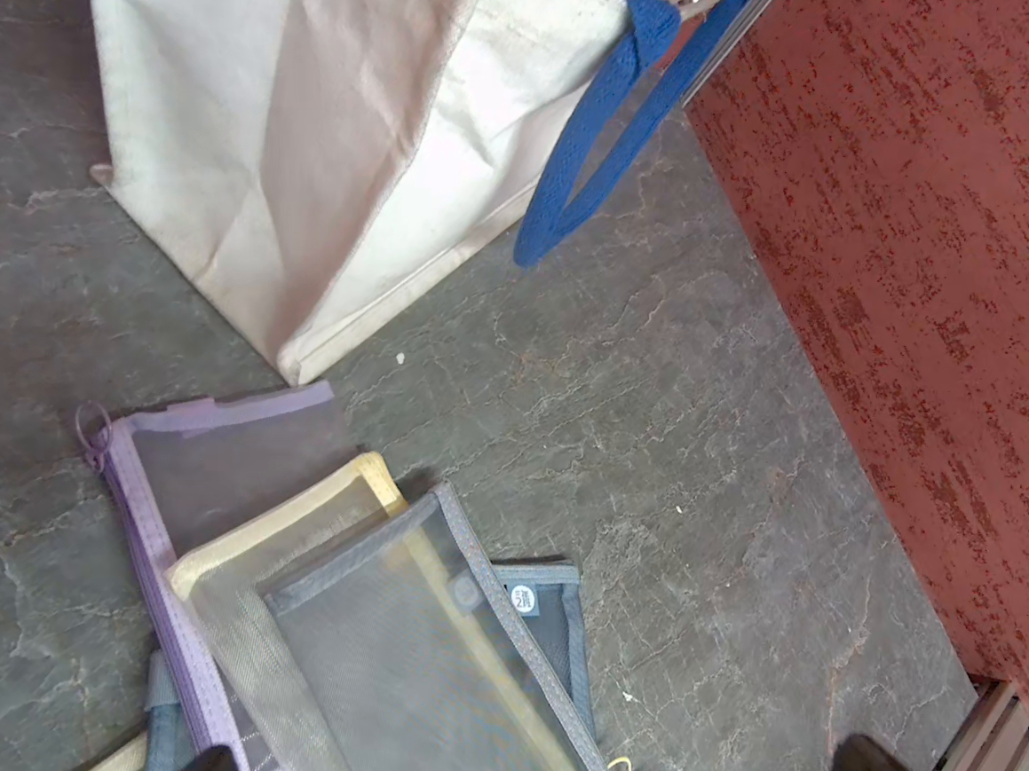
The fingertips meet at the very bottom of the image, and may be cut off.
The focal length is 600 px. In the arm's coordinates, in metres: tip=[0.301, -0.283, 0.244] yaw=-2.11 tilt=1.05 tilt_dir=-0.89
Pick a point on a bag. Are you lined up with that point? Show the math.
Bag: at (293, 133)
Where the gripper would land if lowered straight down: (287, 768)
Error right in the picture ~ -0.058 m
Error up in the picture ~ 0.227 m
Picture right, in the arm's axes = (cos(yaw), sin(yaw)) = (cos(-2.11), sin(-2.11)) = (-0.513, -0.858)
Picture up, in the arm's axes = (-sin(yaw), cos(yaw)) = (0.858, -0.513)
Move = error right * picture right + error up * picture up = -0.058 * (-0.513, -0.858) + 0.227 * (0.858, -0.513) = (0.225, -0.067) m
New position = tip + move = (0.301, -0.283) + (0.225, -0.067) = (0.526, -0.350) m
Distance to move = sqrt(0.225**2 + (-0.067)**2) = 0.235 m
Lined up (within 0.02 m)? 0.235 >= 0.02, so no
